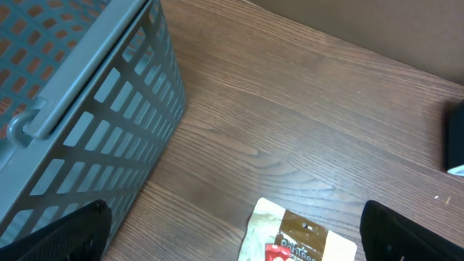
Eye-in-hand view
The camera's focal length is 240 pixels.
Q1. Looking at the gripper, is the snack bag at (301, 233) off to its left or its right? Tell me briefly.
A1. Going by the photo, right.

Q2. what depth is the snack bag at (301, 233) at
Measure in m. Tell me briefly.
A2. Roughly 0.347 m.

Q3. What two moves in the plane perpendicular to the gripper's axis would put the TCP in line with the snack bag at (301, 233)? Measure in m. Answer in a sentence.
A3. Shift 0.102 m to the right and 0.217 m down.

